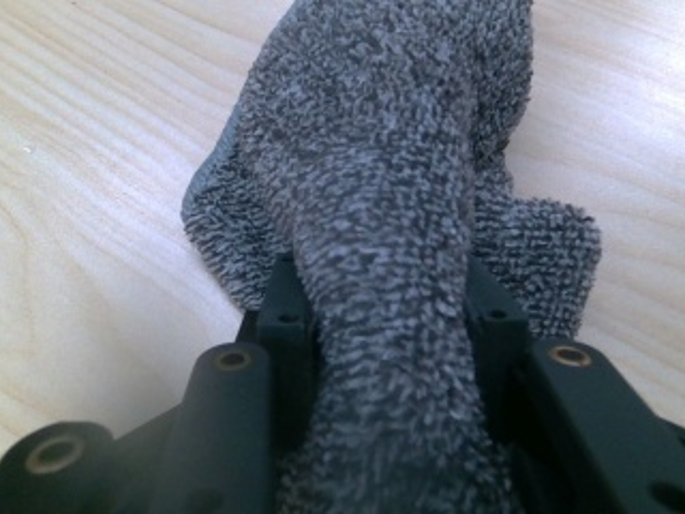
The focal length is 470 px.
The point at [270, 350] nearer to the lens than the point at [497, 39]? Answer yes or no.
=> yes
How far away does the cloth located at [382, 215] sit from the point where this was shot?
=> approximately 80 mm
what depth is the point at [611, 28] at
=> approximately 171 mm
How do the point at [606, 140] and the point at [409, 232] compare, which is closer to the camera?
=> the point at [409, 232]
